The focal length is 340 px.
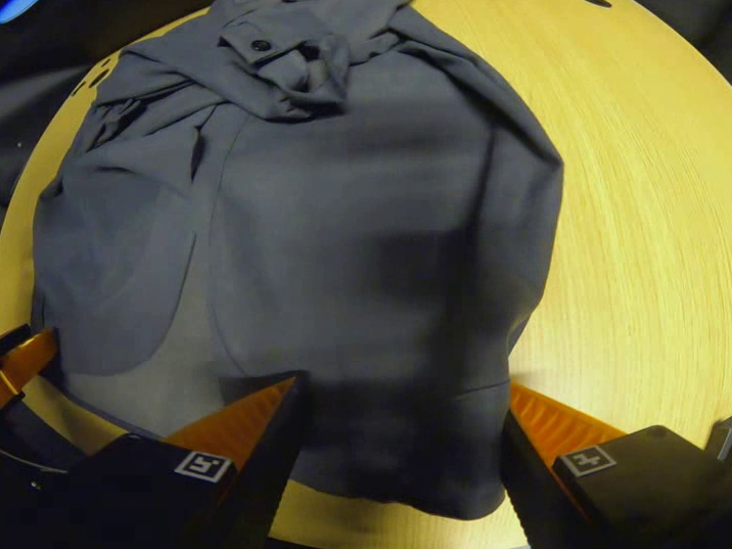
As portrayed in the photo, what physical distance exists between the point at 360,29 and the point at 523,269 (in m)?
0.241

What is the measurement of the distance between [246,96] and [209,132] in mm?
40

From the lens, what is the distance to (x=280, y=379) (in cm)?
14.7

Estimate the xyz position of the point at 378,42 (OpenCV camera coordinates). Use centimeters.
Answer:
(0.7, -20.5, 19.6)

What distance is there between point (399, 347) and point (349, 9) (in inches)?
13.17

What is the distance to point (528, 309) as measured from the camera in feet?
0.456

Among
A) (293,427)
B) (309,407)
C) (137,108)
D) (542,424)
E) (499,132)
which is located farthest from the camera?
(137,108)

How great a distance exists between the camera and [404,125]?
0.179 meters

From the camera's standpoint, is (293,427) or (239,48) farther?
(239,48)

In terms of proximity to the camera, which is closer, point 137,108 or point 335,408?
point 335,408

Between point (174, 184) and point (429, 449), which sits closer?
point (429, 449)

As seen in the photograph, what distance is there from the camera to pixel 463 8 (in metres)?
0.221

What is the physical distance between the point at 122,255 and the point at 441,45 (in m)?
0.288

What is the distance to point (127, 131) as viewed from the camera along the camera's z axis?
22.9 centimetres

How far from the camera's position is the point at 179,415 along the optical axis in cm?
15.4

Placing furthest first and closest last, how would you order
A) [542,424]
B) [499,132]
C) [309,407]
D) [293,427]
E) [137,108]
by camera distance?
[137,108] > [499,132] > [309,407] > [293,427] > [542,424]

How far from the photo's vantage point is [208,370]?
0.515 feet

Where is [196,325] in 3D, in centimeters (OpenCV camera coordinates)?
(-9.5, 3.4, 16.6)

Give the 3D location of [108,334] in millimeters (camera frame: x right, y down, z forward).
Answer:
(-182, 53, 175)

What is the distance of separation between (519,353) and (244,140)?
0.697 ft

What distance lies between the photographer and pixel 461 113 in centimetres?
17.5

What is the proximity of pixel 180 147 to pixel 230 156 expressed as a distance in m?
0.037

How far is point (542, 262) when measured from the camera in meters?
0.144
